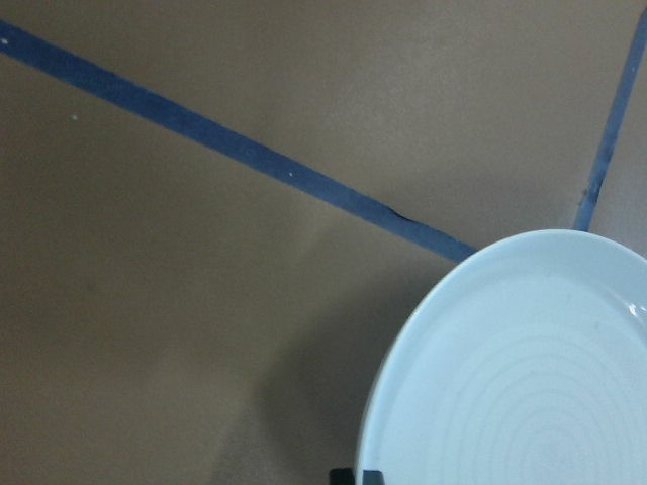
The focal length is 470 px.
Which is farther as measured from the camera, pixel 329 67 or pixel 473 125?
pixel 473 125

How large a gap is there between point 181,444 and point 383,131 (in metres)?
0.14

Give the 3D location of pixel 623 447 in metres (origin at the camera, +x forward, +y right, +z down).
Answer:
(0.204, 0.131, 0.088)

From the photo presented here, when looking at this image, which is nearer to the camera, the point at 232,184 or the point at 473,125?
the point at 232,184

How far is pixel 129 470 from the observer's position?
167 mm

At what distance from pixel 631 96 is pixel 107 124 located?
25.3 centimetres

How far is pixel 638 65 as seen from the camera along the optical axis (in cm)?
24.7

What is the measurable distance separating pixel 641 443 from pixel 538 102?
0.532 feet

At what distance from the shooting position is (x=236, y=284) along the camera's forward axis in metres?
0.18

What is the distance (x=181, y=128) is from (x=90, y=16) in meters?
0.05

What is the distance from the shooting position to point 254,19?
0.18 metres

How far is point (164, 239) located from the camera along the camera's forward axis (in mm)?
168

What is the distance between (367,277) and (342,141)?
5.7 cm

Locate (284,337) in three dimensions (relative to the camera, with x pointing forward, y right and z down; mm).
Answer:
(185, -16, 37)

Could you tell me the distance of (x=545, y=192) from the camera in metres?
0.23

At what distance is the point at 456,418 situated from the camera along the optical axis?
0.581 ft

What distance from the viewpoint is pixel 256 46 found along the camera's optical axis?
17.7 cm

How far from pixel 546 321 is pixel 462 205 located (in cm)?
6.0

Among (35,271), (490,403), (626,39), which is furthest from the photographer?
(626,39)

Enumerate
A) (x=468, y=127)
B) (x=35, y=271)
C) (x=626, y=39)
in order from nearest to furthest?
(x=35, y=271)
(x=468, y=127)
(x=626, y=39)

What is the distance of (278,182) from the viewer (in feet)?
0.60

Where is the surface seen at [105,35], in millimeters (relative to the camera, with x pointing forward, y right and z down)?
(159, -74, -71)
